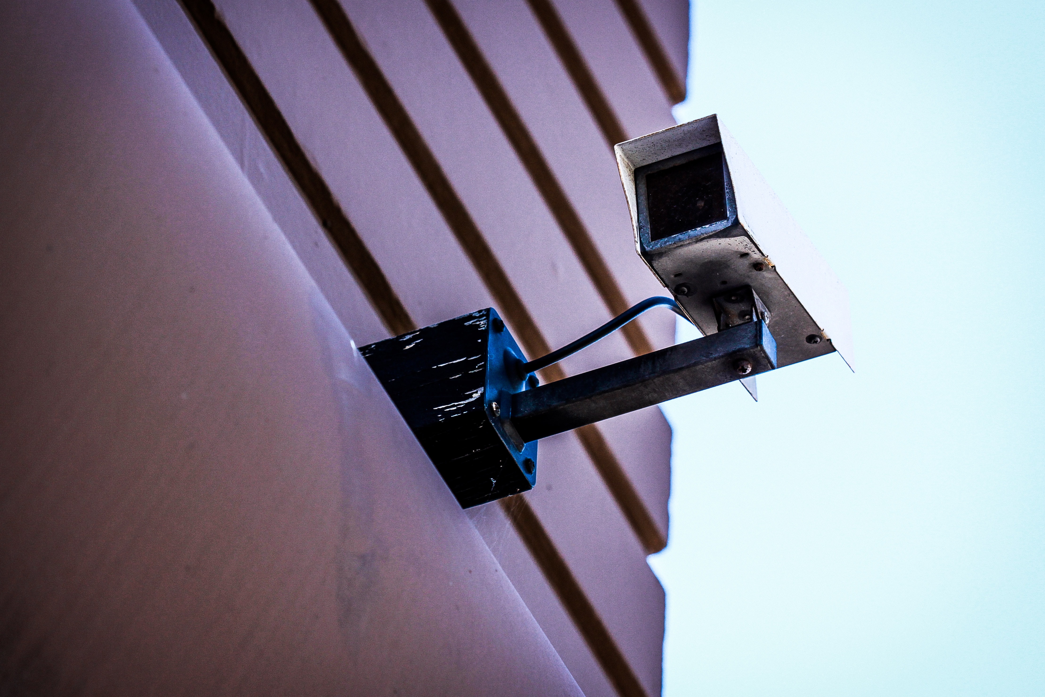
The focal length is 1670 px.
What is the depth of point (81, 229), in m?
1.223
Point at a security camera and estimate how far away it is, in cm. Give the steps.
Location: (706, 283)
Edge pixels: (418, 438), (794, 225)
Size in the image = sqrt((794 - 418)**2 + (438 - 225)**2) = 432 px
Actual size ~ 42.4 cm
Depth = focal length * actual size / size in the image = 1670 * 42.4 / 432 = 163.9 cm
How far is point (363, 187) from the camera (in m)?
1.847
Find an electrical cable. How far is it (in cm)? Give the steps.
Location: (601, 333)
Edge pixels: (519, 371), (674, 300)
Size in the image = sqrt((674 - 519)**2 + (371 - 300)**2) = 170 px
Actual size ~ 17.5 cm
Depth = focal length * actual size / size in the image = 1670 * 17.5 / 170 = 171.9 cm
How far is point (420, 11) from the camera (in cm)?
209.3
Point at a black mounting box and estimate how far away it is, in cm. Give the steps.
Location: (462, 401)
Edge pixels: (426, 328), (506, 495)
Size in the image = sqrt((506 - 426)**2 + (495 - 328)**2) = 185 px
Actual size ~ 18.4 cm
Depth = focal length * actual size / size in the image = 1670 * 18.4 / 185 = 166.1 cm
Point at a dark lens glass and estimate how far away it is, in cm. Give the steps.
Location: (686, 196)
Edge pixels: (650, 224), (722, 168)
Size in the image = sqrt((722 - 650)**2 + (224 - 168)**2) = 91 px
Actual size ~ 8.8 cm
Depth = focal length * actual size / size in the image = 1670 * 8.8 / 91 = 161.5 cm
